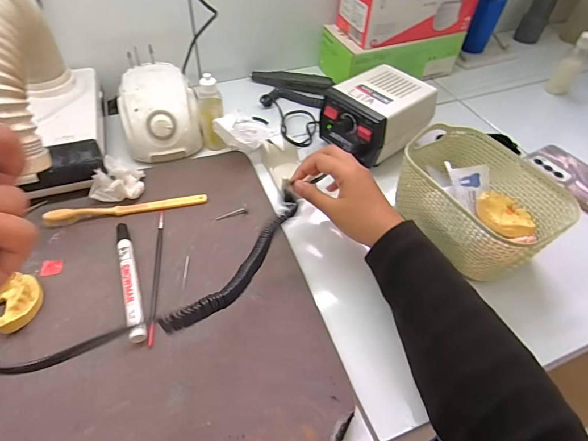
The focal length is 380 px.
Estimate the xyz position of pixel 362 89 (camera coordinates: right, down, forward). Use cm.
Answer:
(8.9, -17.2, 50.0)

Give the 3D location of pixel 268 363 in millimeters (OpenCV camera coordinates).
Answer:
(-24, 132, 344)

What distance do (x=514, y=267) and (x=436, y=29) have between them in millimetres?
408

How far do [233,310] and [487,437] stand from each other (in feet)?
0.754

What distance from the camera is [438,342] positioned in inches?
12.30

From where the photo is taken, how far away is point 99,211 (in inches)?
17.46

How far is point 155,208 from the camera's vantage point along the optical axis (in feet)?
1.479

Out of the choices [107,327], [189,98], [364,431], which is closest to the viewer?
[364,431]

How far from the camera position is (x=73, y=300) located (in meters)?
0.375

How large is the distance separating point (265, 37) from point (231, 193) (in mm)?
325

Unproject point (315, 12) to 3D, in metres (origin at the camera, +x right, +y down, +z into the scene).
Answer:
(0.035, -0.353, 0.639)

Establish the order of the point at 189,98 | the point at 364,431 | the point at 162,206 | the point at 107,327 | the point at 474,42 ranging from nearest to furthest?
1. the point at 364,431
2. the point at 107,327
3. the point at 162,206
4. the point at 189,98
5. the point at 474,42

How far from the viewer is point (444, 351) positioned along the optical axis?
0.308 metres

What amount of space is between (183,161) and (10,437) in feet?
1.152

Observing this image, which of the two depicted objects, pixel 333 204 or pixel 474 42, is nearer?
pixel 333 204

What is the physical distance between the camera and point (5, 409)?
0.303 metres

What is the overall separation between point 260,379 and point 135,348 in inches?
4.75

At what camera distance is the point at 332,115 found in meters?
0.507

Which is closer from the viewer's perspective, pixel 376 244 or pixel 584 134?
pixel 376 244

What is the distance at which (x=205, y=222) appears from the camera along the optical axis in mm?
447

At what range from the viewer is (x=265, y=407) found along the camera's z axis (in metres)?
0.321

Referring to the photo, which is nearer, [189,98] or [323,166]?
[323,166]

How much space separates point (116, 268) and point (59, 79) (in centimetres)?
27.9
